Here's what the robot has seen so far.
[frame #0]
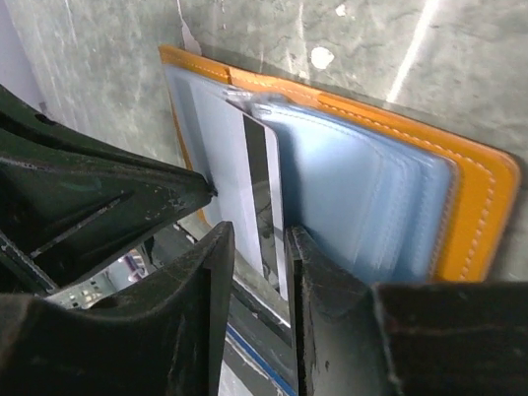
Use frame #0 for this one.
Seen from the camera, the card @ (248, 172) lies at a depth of 149 millimeters.
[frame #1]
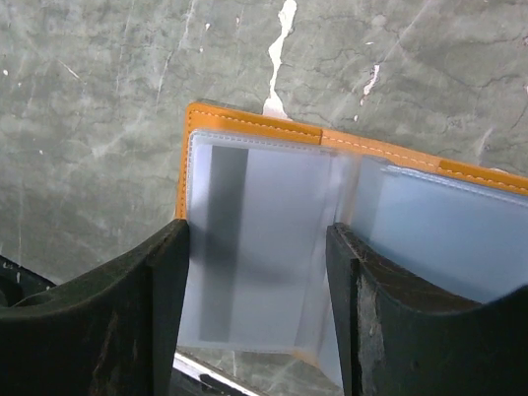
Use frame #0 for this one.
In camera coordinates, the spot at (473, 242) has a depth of 89 millimeters.
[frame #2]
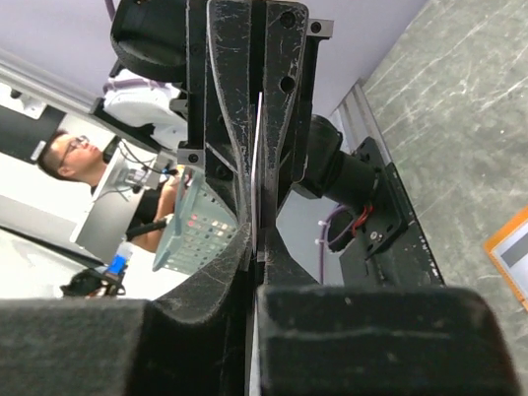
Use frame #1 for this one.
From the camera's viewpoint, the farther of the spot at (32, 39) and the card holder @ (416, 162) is the spot at (32, 39).
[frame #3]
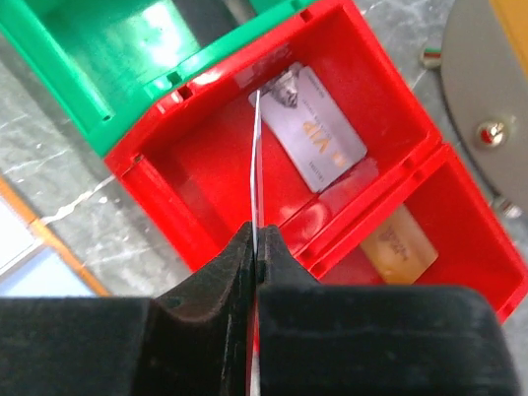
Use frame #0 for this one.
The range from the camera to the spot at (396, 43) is 91 millimeters.
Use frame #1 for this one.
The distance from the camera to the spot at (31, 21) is 186 millimeters.
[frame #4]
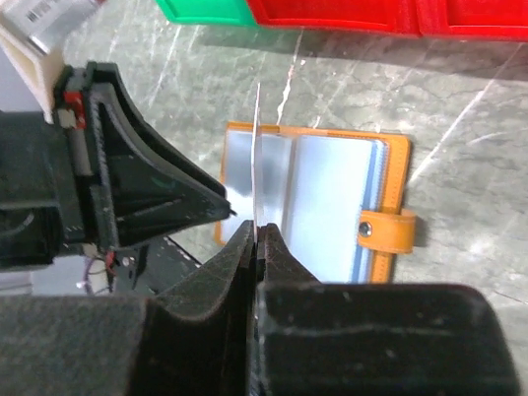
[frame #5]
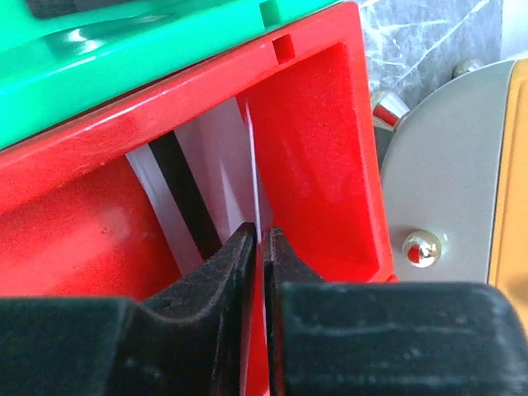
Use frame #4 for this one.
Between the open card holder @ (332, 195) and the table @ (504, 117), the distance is 105 millimeters.
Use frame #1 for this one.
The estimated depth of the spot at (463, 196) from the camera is 118 millimeters.
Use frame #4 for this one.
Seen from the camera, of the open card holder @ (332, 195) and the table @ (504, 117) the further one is the open card holder.
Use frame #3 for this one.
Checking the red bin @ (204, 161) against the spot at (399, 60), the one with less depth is the red bin @ (204, 161).
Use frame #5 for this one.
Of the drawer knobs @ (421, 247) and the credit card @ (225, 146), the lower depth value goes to the credit card.
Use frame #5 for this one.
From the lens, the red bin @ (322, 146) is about 152 millimeters away.
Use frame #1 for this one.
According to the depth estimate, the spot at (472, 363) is 46 millimeters from the camera.
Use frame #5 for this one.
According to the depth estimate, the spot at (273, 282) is 87 millimeters from the camera.
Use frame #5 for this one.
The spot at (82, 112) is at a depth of 79 millimeters.
